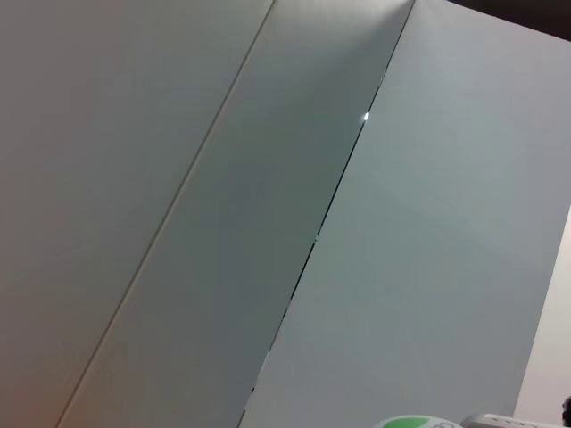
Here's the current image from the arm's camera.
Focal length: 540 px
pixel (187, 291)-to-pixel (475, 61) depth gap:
38.5 centimetres.
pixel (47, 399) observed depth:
50.5 centimetres.
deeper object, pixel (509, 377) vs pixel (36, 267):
Pixel (509, 377).
